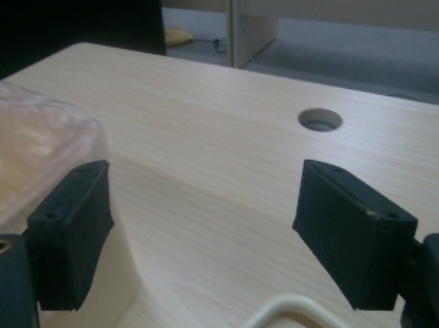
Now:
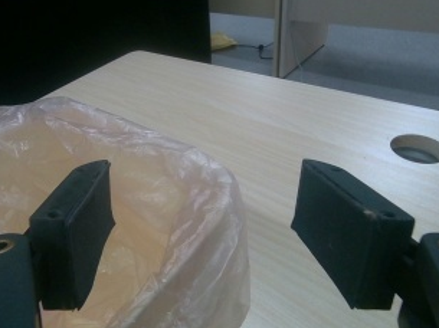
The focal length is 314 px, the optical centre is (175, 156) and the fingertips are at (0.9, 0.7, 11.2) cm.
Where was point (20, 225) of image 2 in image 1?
out of view
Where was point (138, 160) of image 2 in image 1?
[27, 118]
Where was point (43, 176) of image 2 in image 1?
out of view
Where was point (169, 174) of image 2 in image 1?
[52, 128]
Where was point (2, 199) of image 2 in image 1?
out of view
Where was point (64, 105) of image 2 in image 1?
out of view
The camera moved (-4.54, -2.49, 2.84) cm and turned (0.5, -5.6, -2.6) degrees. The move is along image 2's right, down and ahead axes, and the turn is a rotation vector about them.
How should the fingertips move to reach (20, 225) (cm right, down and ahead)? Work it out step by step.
Match in image 1: out of view, so can't triangulate
Estimated depth ≈ 21.1 cm
Right of the camera = (x − centre x) × depth ÷ focal length = (20 − 175) × 21.1 ÷ 314 = -10.4 cm
Down from the camera = (y − centre y) × depth ÷ focal length = (225 − 156) × 21.1 ÷ 314 = 4.6 cm
From the fingertips = (right, down, depth) − fingertips = (-10.4, 4.6, 21.1) − (0.9, 0.7, 11.2) = (-11.3, 3.9, 9.9) cm
Would closing now pinch that exact spot? no
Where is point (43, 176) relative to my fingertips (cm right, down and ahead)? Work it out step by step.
Match in image 1: out of view, so can't triangulate
Estimated depth ≈ 21.7 cm
Right of the camera = (x − centre x) × depth ÷ focal length = (43 − 175) × 21.7 ÷ 314 = -9.1 cm
Down from the camera = (y − centre y) × depth ÷ focal length = (176 − 156) × 21.7 ÷ 314 = 1.4 cm
From the fingertips = (right, down, depth) − fingertips = (-9.1, 1.4, 21.7) − (0.9, 0.7, 11.2) = (-10.0, 0.7, 10.5) cm
Would closing now pinch that exact spot? no
